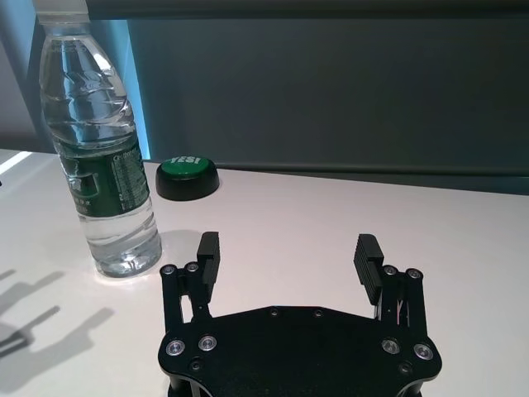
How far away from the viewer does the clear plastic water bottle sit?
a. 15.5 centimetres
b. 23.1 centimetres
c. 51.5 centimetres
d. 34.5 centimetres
b.
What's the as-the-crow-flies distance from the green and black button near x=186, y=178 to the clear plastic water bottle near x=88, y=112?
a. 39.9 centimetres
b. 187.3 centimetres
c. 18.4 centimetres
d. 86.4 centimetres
c.
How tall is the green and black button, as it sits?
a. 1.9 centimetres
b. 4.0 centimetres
b.
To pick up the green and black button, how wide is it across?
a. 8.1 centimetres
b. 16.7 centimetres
a.
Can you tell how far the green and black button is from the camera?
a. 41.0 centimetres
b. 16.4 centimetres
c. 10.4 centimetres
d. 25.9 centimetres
a.
